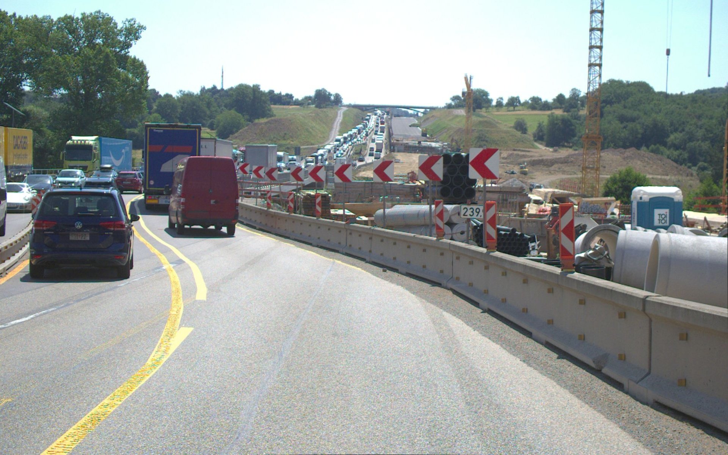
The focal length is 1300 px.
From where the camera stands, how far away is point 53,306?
698 inches

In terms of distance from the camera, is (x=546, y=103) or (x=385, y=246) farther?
(x=385, y=246)

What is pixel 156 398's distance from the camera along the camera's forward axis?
9.97 metres

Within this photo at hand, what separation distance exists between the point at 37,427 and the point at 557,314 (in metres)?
6.85

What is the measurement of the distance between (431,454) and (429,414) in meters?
1.49

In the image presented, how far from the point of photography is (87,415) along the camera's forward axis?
9.14 m

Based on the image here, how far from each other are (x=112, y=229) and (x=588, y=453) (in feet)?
50.0

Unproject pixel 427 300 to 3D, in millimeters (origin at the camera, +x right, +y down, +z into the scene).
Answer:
(1003, 1177, 19909)

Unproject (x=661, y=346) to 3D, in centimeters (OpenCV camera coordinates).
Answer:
(230, 95, 998)

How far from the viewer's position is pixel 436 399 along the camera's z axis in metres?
10.1

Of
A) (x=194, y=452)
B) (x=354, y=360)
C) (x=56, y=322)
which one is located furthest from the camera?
(x=56, y=322)

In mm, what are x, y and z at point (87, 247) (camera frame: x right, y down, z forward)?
(-4673, 415, 22116)

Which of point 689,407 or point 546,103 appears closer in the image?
point 689,407

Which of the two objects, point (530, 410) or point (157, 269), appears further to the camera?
point (157, 269)

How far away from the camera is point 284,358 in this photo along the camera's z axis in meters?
12.5

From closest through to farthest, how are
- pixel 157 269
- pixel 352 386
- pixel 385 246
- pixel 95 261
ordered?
1. pixel 352 386
2. pixel 95 261
3. pixel 157 269
4. pixel 385 246

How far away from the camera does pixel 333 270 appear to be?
1064 inches

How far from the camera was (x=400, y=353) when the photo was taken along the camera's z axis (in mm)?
13109

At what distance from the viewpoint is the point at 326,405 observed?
9773mm

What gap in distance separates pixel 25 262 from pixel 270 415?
18741mm

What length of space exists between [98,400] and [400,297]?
35.1ft

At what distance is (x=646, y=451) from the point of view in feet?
26.7

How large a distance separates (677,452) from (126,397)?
4269mm
